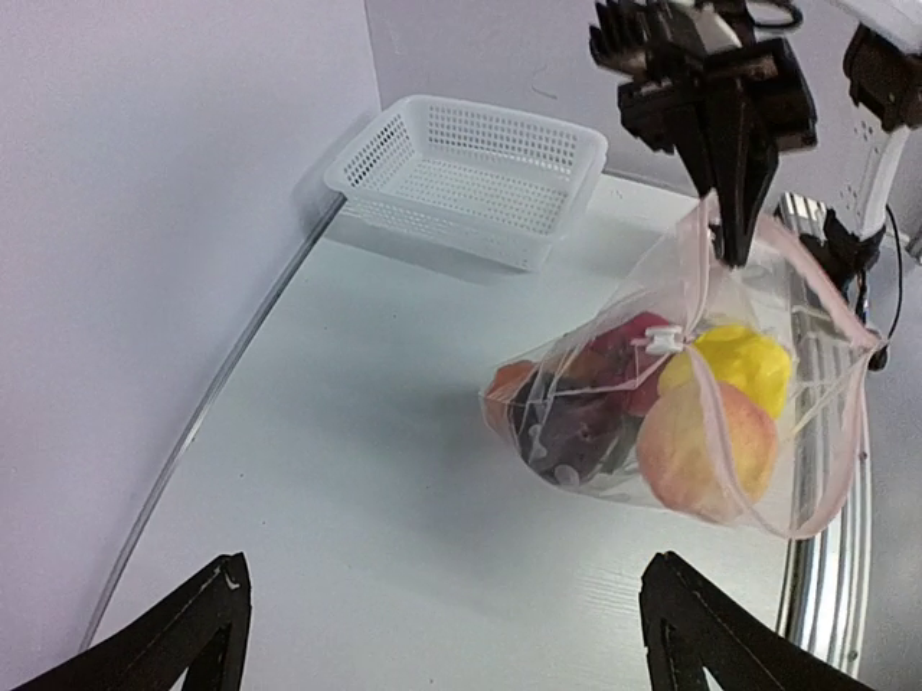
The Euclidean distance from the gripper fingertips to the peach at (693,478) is 17.8 centimeters.
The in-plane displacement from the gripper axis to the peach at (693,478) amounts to 12.4 centimeters to the right and 7.0 centimeters down.
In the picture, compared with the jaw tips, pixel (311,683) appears lower.
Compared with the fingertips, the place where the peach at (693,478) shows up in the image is higher.
